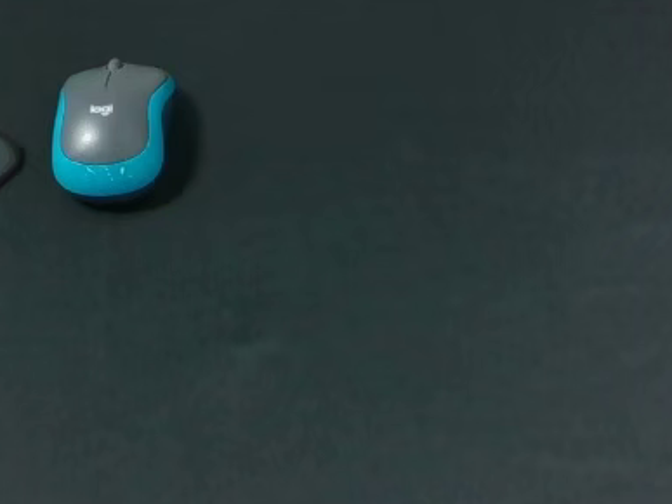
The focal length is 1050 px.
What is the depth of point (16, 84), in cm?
57.9
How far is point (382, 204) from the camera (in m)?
0.49
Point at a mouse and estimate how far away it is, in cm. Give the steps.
Position in the image: (110, 126)
Edges: (54, 122), (166, 138)
Size in pixels = √((166 − 54)² + (138 − 122)²) = 113 px
Physical size ≈ 5.5 cm
Depth = focal length × physical size / size in pixels = 1050 × 5.5 / 113 = 51.1 cm
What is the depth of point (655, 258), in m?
0.46
